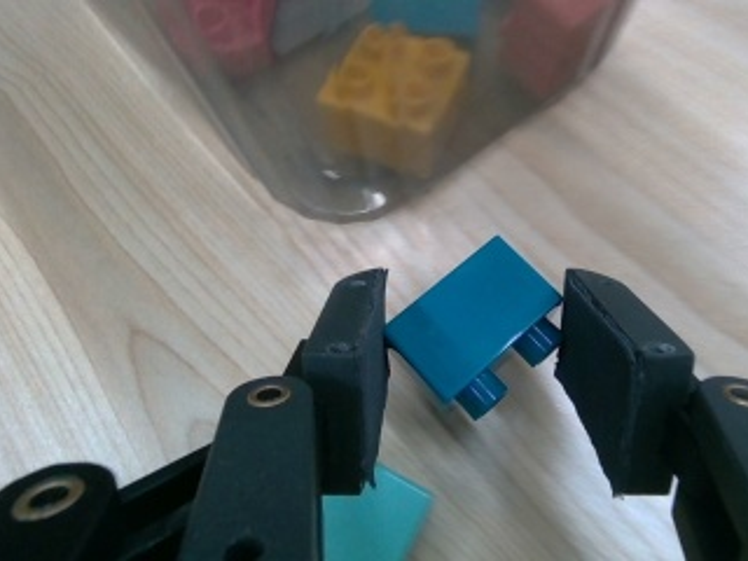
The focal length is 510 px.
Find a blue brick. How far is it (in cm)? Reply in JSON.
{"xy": [471, 321], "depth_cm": 9.2}
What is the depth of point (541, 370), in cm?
12.5
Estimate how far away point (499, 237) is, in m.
0.100
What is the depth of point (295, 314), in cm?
13.3
